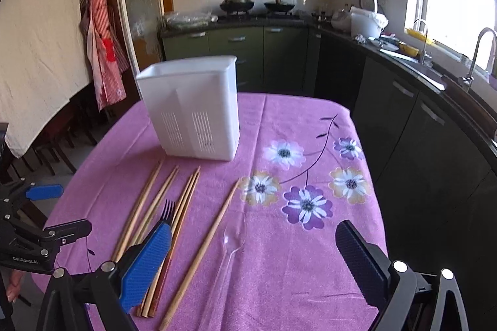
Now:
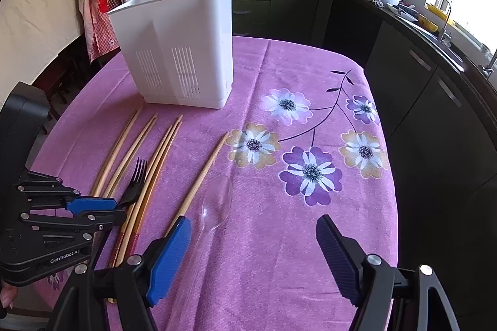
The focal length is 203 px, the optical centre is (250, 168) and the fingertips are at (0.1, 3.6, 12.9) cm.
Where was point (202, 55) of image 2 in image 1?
[216, 119]
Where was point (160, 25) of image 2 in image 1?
[183, 93]
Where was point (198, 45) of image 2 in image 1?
[213, 111]
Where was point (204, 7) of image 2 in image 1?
[217, 82]
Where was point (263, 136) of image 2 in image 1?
[267, 180]
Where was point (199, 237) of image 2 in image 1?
[223, 259]
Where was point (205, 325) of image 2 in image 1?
[230, 328]
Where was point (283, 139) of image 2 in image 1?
[283, 181]
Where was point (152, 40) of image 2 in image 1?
[176, 105]
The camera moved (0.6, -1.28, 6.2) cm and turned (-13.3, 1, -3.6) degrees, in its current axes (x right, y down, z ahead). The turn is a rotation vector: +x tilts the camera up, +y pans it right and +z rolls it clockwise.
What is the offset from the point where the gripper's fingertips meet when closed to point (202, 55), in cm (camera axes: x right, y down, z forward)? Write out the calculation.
In image 1: (216, 119)
Lens distortion: too large to triangulate
Estimated depth ≈ 18.5 cm
Right of the camera ≈ -5.1 cm
Down from the camera ≈ -11.9 cm
From the fingertips = (right, down, depth) - fingertips = (-5.1, -11.9, 18.5) - (0.1, 3.6, 12.9) = (-5.2, -15.5, 5.6) cm
Between the fingers? no
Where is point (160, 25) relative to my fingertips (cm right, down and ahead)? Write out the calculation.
In image 1: (183, 93)
Lens distortion: too large to triangulate
Estimated depth ≈ 15.2 cm
Right of the camera ≈ -9.2 cm
Down from the camera ≈ -14.7 cm
From the fingertips = (right, down, depth) - fingertips = (-9.2, -14.7, 15.2) - (0.1, 3.6, 12.9) = (-9.3, -18.3, 2.3) cm
Between the fingers? no
